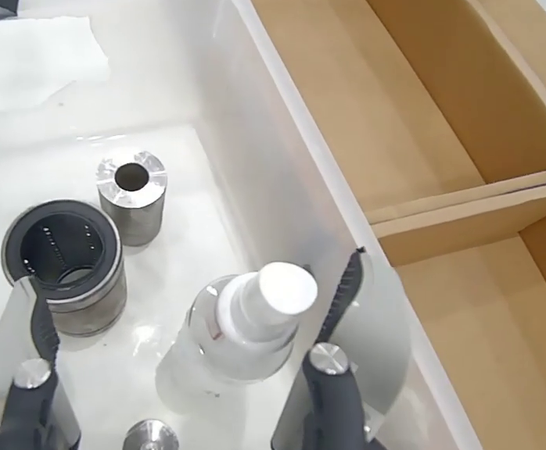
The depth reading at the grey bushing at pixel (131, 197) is 7.5 in.
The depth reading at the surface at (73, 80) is 8.4 in.
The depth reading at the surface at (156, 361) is 7.9 in.
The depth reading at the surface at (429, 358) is 5.7 in.
